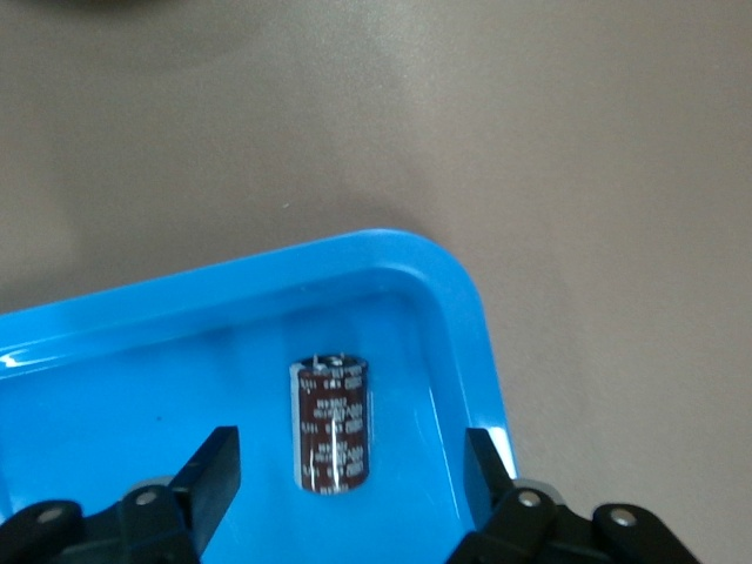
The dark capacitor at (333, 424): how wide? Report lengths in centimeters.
3.0 cm
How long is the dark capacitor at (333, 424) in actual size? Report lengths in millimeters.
54 mm
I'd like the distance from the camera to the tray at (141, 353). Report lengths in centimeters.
19.2 cm
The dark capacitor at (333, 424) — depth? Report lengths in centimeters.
17.3 cm
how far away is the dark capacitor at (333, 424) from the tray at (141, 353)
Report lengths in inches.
3.5 in
